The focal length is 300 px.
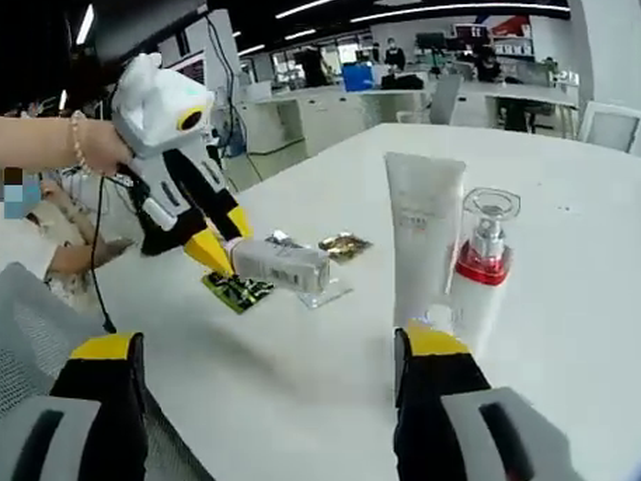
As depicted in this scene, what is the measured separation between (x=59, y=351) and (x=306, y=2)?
5.774 m

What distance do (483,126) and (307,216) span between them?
7.047 feet

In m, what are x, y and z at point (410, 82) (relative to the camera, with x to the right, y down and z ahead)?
(0.862, -1.373, 2.308)

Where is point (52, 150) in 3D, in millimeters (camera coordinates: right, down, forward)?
(-260, -82, 192)

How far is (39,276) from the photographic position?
0.492 m

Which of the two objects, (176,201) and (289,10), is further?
(289,10)

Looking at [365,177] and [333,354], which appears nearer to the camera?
[333,354]

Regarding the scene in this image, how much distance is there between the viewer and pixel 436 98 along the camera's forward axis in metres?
1.942

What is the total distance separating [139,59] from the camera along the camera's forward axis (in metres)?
0.167

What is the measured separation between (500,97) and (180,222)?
247.1 centimetres

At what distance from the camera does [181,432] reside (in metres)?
0.212

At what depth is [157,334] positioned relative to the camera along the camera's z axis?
1.069ft

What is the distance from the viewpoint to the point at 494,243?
0.166 meters

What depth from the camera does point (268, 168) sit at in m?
3.283

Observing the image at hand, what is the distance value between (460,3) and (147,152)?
6353 mm

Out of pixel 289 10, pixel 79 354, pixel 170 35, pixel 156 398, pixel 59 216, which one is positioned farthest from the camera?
pixel 289 10

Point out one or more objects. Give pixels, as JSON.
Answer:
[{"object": "mesh chair", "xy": [7, 344]}]

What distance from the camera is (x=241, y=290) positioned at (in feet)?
1.273
